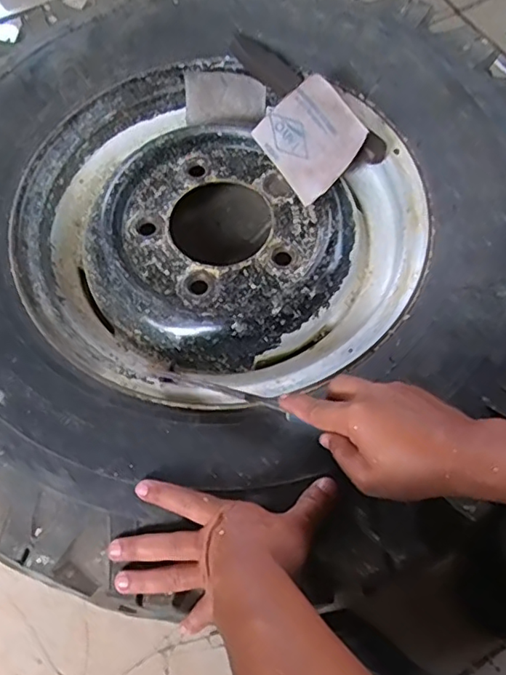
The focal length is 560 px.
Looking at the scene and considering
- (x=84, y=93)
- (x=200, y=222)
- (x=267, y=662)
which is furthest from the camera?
(x=200, y=222)

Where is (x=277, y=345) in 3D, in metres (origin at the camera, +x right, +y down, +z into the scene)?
(0.025, 0.009, 0.578)

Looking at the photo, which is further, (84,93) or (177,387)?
(84,93)

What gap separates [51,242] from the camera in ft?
2.10

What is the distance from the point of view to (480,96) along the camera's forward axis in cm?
62.2

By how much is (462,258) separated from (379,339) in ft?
0.37

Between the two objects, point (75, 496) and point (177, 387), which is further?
point (177, 387)

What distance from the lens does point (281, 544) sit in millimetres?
371

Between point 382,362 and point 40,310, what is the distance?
0.34 metres

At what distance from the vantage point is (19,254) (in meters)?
0.59

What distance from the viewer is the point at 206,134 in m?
0.67

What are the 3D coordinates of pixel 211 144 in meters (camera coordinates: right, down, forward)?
(-0.049, -0.229, 0.673)

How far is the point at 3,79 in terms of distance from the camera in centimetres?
64.9

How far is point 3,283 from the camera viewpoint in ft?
1.85

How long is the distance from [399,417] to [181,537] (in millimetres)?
188

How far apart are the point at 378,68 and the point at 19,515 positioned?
60.6 cm

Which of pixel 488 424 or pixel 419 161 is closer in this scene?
pixel 488 424

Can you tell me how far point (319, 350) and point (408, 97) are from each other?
12.07 inches

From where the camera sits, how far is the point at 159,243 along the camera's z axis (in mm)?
622

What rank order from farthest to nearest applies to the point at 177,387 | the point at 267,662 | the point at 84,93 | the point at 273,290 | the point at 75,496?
the point at 84,93
the point at 273,290
the point at 177,387
the point at 75,496
the point at 267,662

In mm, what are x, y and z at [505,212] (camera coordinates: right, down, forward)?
(248, -123, 565)

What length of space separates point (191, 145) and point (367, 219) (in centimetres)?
22.5

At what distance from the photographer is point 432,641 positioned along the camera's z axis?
1.914 ft
